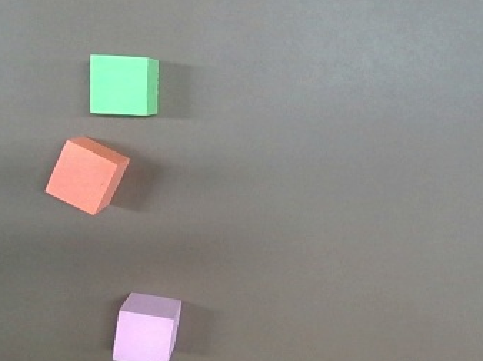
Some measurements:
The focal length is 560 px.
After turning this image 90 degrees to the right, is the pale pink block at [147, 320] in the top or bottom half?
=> top
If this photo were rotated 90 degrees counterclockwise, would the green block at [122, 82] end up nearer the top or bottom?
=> bottom
